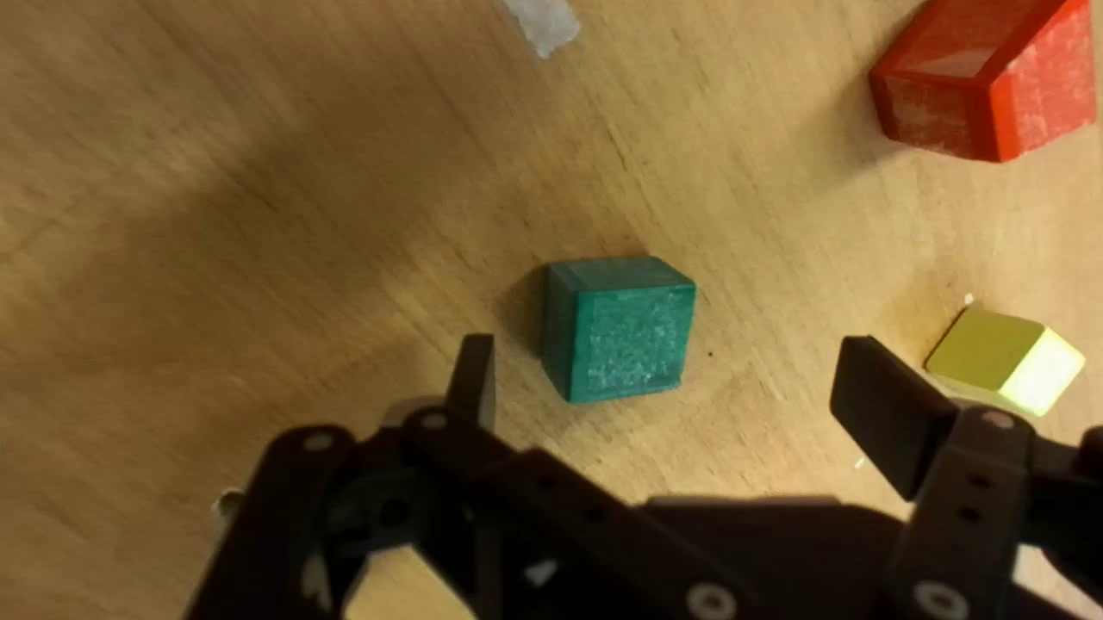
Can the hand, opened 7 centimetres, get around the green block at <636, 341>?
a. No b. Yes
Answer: b. Yes
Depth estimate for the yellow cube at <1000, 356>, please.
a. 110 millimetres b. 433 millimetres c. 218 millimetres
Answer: c. 218 millimetres
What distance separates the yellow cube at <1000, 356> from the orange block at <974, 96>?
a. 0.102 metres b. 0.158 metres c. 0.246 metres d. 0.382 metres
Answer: a. 0.102 metres
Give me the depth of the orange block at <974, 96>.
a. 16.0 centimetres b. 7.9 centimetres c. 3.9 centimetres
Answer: a. 16.0 centimetres
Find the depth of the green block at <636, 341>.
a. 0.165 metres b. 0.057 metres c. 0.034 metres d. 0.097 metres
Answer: a. 0.165 metres
